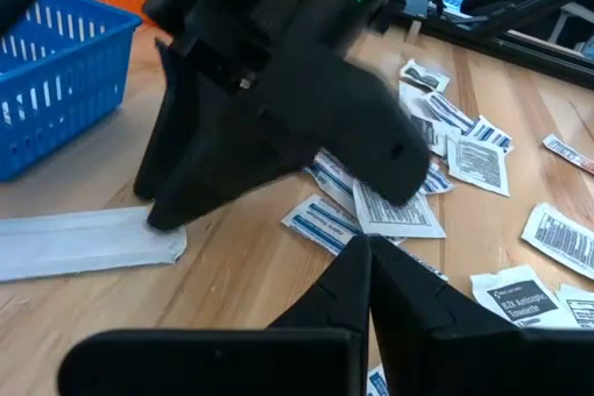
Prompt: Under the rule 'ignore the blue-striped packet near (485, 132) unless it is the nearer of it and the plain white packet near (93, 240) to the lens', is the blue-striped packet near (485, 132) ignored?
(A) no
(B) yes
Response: B

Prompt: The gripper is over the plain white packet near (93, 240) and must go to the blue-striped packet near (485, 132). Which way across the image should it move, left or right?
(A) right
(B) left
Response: A

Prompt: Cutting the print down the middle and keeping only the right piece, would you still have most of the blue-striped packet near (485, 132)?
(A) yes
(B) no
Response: A

